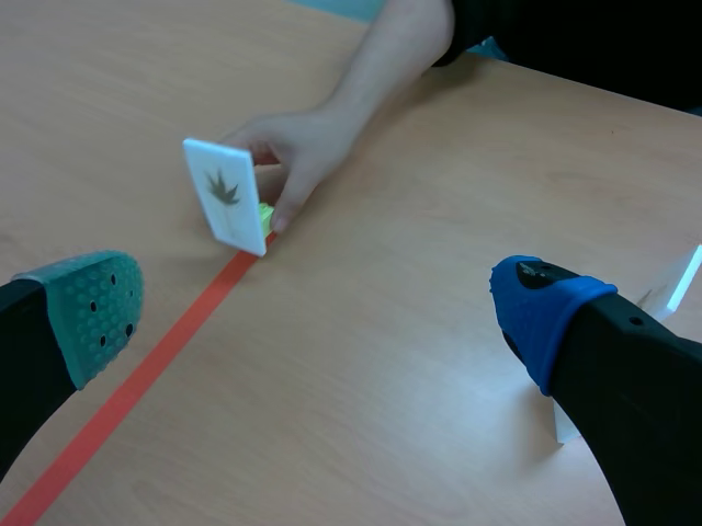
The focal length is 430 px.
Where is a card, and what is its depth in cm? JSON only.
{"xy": [221, 169], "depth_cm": 32.2}
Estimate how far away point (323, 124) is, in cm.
37.1
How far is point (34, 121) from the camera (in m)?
0.50
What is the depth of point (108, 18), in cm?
62.3
